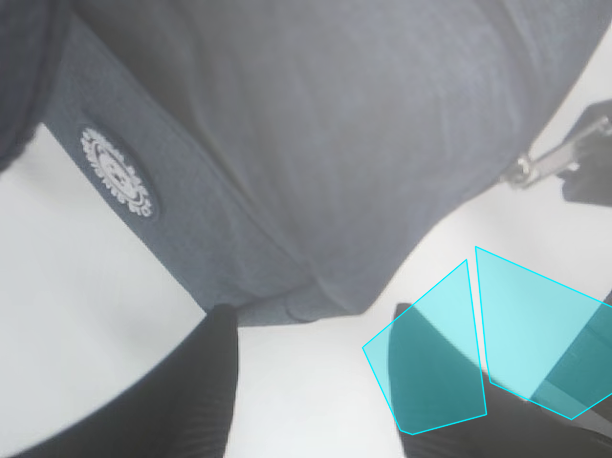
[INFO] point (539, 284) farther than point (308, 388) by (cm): 4.2
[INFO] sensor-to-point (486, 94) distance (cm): 9.2
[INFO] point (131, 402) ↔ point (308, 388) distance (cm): 20.5
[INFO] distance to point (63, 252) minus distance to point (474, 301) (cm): -5.1
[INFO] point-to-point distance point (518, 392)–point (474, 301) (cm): 6.3
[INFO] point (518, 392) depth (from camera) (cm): 29.7
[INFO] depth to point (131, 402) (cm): 7.7
